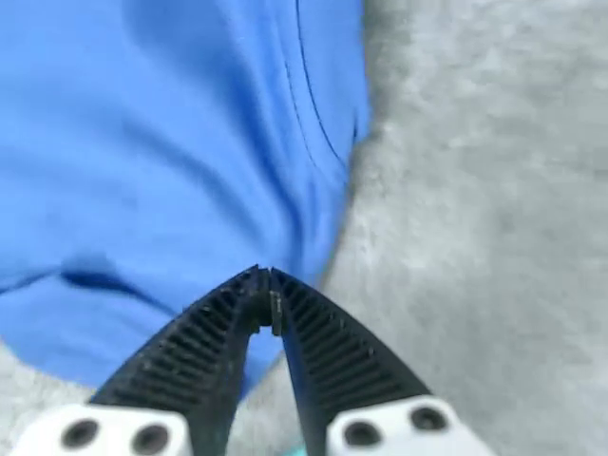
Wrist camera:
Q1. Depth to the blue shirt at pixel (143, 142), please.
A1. approx. 15.6 cm

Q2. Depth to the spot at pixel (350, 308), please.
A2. approx. 19.1 cm

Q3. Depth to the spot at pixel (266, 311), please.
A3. approx. 12.3 cm

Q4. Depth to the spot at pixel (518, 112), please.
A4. approx. 14.9 cm

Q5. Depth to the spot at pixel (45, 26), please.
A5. approx. 13.8 cm

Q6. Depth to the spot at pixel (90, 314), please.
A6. approx. 18.7 cm

